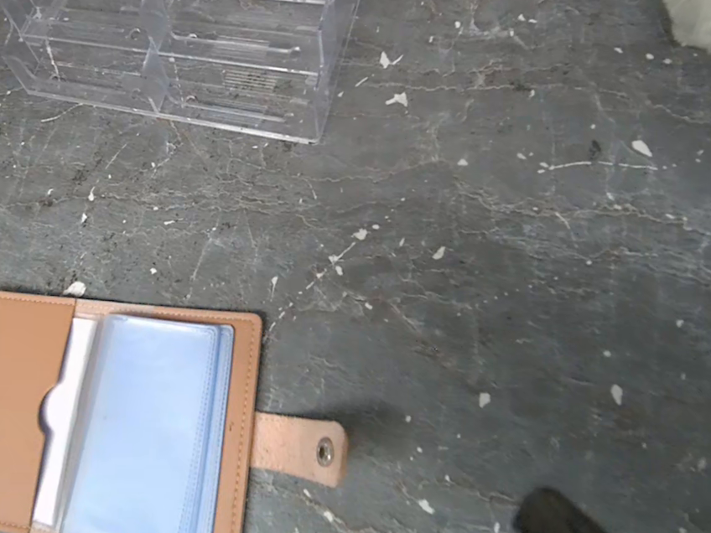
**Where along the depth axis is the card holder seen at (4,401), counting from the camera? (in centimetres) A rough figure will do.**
Estimated at 27 centimetres.

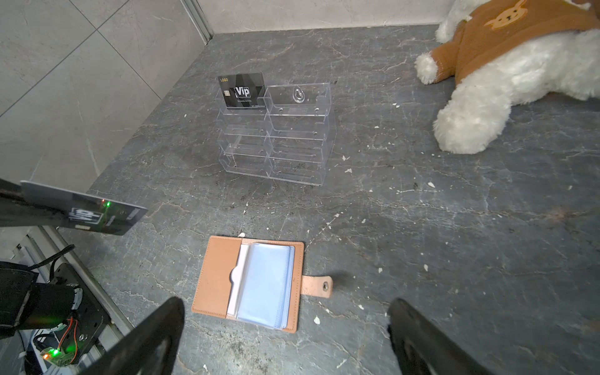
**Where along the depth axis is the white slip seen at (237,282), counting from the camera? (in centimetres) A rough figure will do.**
Estimated at 30 centimetres.

